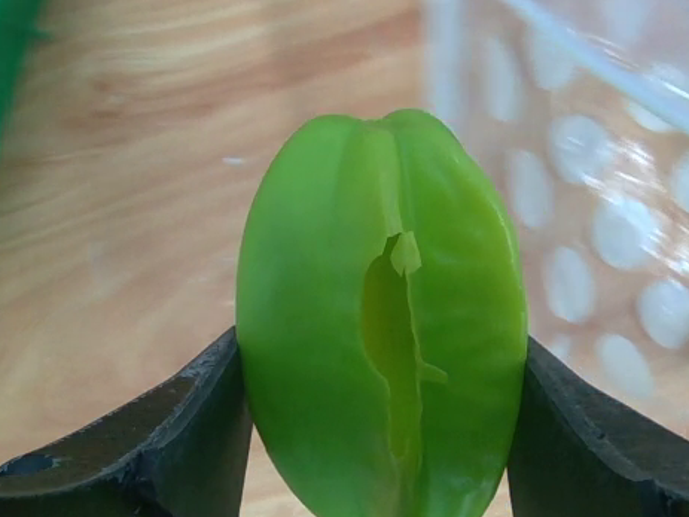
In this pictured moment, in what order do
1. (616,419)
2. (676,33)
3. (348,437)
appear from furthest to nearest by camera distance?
(676,33) → (348,437) → (616,419)

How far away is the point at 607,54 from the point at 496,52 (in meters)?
0.046

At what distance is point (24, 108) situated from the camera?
26.2 centimetres

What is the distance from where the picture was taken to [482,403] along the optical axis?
113 millimetres

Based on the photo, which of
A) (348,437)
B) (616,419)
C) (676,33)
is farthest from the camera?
(676,33)

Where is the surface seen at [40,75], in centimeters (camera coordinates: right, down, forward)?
(-11.9, -7.2, 26.0)

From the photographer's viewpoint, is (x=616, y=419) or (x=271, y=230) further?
(x=271, y=230)

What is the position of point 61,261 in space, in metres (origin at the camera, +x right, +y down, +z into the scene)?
(-0.114, 0.001, 0.269)

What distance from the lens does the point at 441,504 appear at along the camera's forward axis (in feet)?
0.379

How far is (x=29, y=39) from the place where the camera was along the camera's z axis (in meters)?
0.255

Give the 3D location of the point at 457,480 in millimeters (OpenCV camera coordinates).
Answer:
(21, 40, 115)

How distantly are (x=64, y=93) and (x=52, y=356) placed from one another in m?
0.107

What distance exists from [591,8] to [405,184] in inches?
7.69

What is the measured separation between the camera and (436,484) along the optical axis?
0.374 ft

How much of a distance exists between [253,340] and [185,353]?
0.160m

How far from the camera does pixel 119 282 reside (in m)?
0.269

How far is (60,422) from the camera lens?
276 mm

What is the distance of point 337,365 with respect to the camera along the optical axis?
0.368ft

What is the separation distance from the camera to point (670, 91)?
0.849 ft

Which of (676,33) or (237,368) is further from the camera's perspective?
(676,33)

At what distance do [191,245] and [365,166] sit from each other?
172 millimetres

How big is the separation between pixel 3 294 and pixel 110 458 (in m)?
0.222

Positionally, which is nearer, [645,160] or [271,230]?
[271,230]
